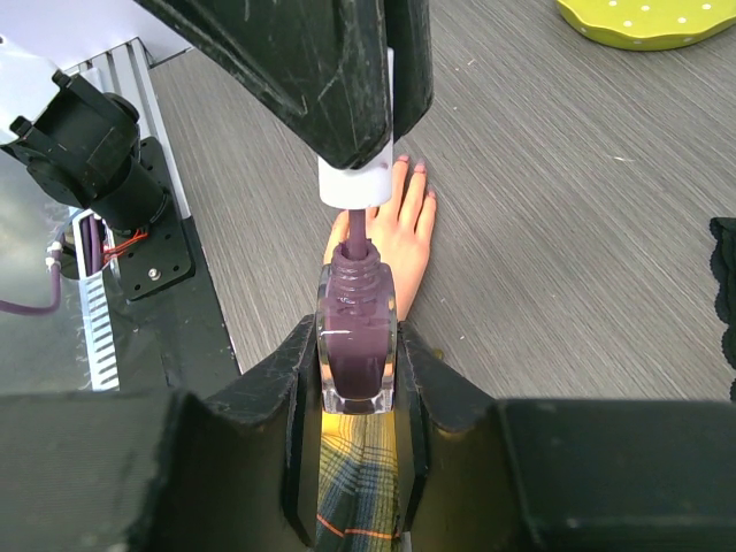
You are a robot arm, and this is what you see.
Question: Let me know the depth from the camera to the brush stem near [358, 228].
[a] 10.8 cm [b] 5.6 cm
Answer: a

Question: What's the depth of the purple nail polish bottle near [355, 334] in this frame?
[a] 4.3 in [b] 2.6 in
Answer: a

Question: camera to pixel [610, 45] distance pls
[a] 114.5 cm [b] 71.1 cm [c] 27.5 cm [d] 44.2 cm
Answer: d

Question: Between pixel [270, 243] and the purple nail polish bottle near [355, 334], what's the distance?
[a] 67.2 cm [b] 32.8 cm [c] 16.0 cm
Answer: b

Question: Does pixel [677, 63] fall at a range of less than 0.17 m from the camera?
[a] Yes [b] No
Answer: b

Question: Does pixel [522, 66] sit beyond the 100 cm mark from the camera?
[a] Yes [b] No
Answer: b

